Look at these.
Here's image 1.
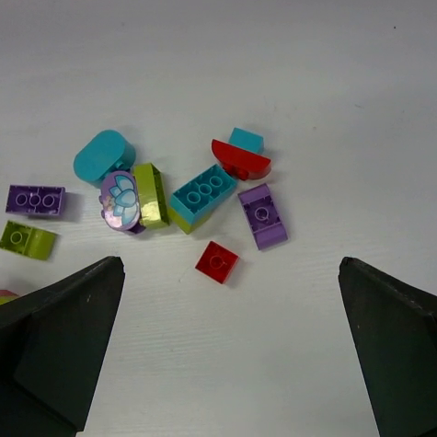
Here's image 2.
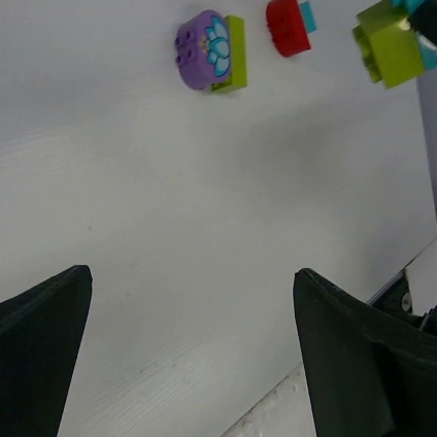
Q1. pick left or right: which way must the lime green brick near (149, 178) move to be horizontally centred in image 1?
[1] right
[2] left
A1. 1

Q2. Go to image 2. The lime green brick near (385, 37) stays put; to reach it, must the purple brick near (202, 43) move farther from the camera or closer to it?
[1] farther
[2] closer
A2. 2

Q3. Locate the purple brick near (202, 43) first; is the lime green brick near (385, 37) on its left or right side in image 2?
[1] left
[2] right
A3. 2

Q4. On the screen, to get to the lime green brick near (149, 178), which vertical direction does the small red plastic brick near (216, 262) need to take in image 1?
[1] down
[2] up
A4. 2

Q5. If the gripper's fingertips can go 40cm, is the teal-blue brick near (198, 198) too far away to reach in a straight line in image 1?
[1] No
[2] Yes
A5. 1

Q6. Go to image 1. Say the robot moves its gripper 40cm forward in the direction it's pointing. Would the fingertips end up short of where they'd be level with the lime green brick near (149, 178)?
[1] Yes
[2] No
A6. 2

